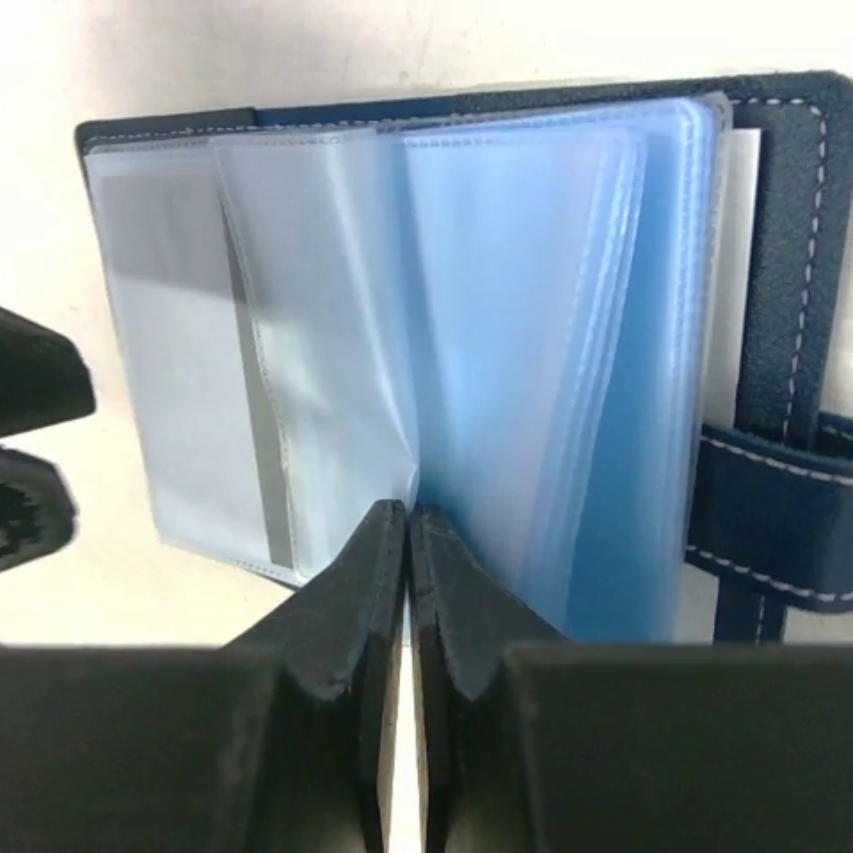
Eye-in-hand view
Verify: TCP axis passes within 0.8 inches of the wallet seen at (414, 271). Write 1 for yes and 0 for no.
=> 0
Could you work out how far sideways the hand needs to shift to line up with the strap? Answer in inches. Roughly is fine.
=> 2 inches right.
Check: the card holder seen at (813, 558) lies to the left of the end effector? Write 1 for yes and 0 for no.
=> 0
